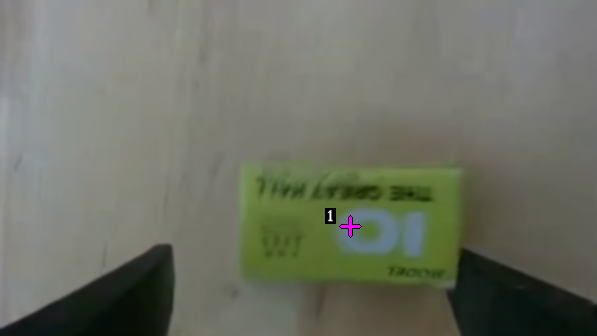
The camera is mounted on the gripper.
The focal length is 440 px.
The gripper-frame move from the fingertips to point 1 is 0.009 m to the right, 0.011 m up and 0.001 m back.
